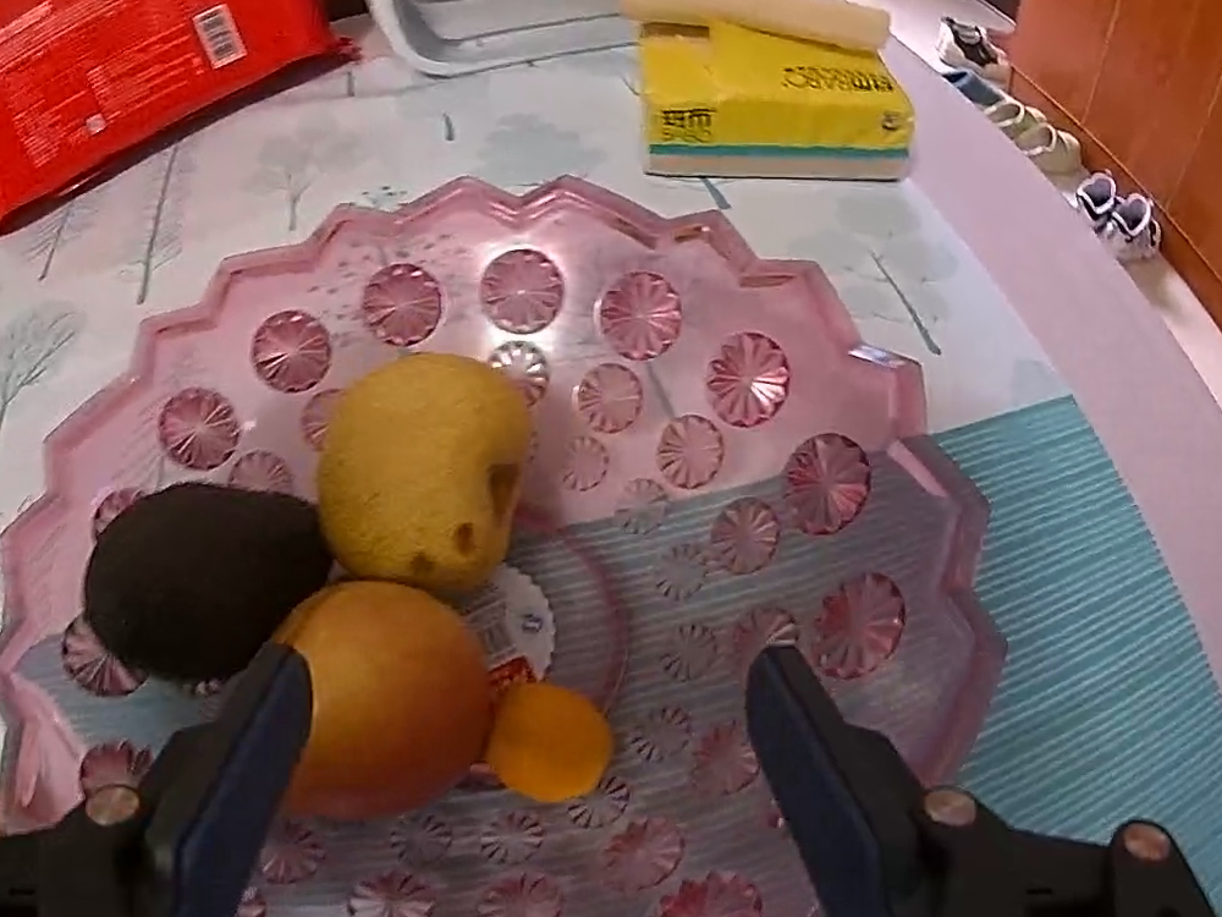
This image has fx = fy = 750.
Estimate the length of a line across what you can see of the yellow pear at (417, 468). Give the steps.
Physical size ~ 5.9 cm
Opposite edges: (319, 447), (520, 492)
Apparent size = sqrt((520 - 319)**2 + (492 - 447)**2) = 206 px
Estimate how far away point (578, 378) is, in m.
0.26
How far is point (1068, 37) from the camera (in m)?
1.31
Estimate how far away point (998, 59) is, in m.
1.64
